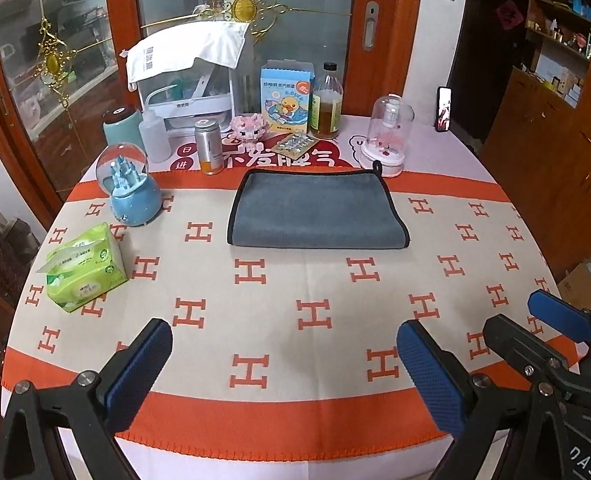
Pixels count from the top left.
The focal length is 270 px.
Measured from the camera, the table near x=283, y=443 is 24.6 cm away.
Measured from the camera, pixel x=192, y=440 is 23.6 cm away.
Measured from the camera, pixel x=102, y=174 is 35.1 cm away.
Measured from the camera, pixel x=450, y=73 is 65.2 cm away.
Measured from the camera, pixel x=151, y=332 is 9.1 cm away.
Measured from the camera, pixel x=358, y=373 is 30.7 cm away.
